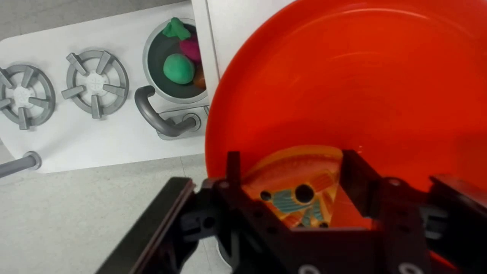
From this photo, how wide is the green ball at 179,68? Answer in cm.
6.6

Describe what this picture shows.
A black gripper is at a toy pizza slice over a large red-orange plate, beside a white toy kitchen with burners, a faucet and a small sink holding colourful toy food.

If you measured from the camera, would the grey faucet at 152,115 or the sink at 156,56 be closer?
grey faucet

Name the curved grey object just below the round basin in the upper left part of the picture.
It is a toy faucet.

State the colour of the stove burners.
The stove burners are grey.

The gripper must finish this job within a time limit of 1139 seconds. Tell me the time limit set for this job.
The time limit is 1139 seconds.

